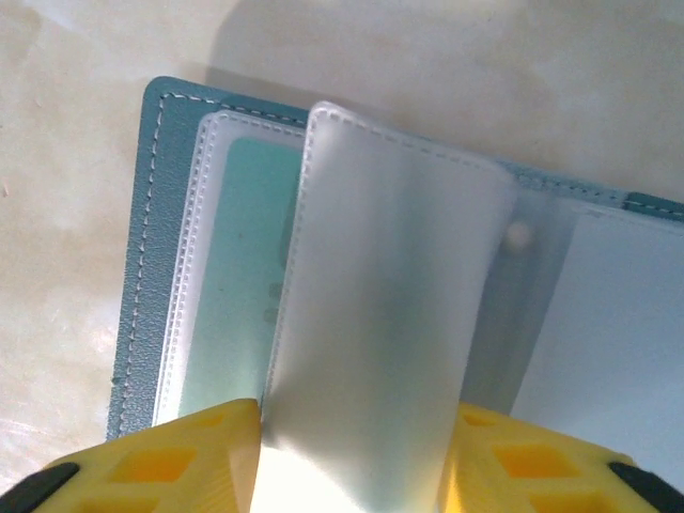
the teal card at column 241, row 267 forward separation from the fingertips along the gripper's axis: 0.6 inches.
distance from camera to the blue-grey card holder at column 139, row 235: 3.7 inches.
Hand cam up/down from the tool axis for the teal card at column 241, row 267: Up.
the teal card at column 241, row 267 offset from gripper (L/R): Left by 0.9 inches.
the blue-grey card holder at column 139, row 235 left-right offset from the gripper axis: Left by 1.8 inches.
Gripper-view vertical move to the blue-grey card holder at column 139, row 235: Up.
